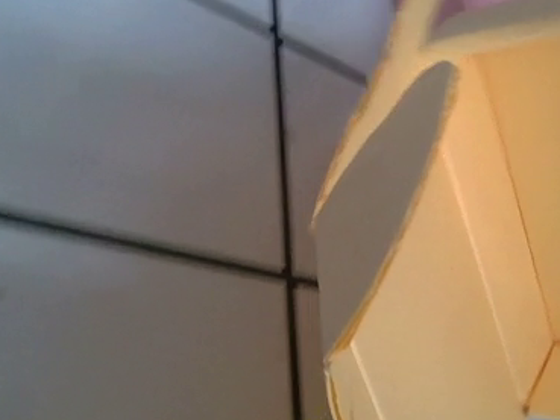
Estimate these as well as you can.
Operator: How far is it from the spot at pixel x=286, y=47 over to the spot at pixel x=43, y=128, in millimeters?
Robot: 106 millimeters
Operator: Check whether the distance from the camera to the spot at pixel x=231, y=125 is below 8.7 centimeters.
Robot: No
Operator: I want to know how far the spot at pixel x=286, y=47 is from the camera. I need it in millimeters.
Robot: 236 millimeters
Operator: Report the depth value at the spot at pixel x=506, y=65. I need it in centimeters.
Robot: 19.2 centimeters
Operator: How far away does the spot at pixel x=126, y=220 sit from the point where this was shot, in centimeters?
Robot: 16.3 centimeters
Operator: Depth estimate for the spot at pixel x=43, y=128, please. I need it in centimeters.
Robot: 16.1 centimeters
